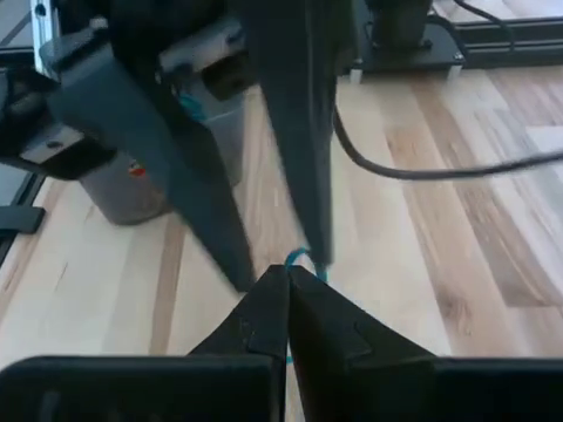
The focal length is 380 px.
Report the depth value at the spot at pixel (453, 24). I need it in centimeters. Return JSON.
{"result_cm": 47.1}
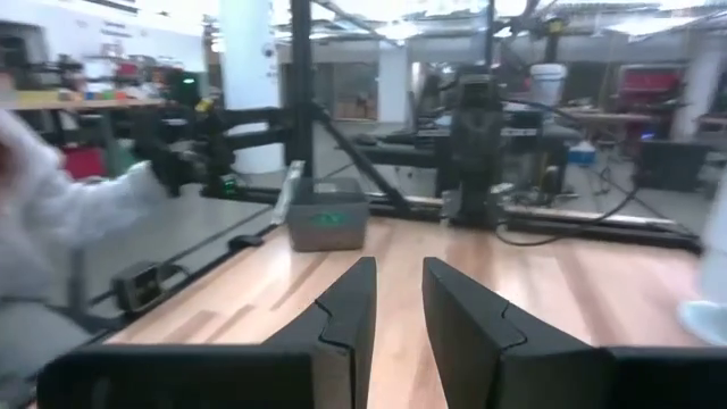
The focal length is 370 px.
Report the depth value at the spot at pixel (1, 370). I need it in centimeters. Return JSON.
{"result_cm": 32.8}
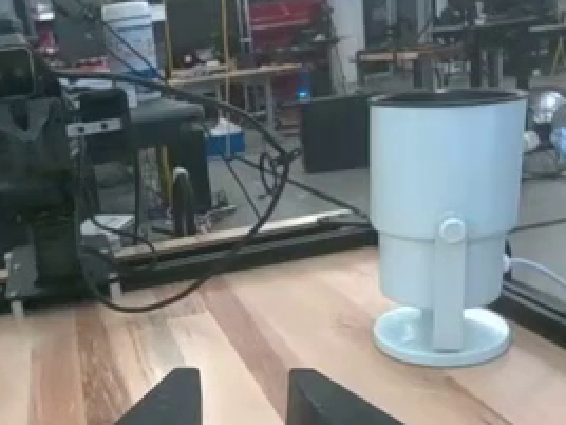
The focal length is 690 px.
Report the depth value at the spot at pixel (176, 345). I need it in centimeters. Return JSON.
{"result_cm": 59.4}
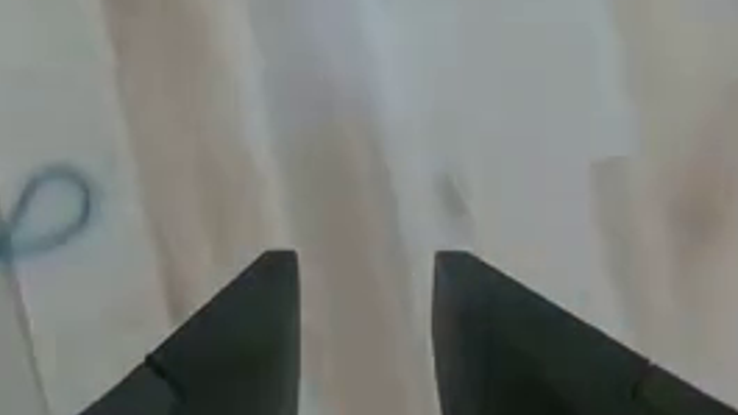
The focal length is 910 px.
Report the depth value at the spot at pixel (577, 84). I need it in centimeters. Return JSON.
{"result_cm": 32.5}
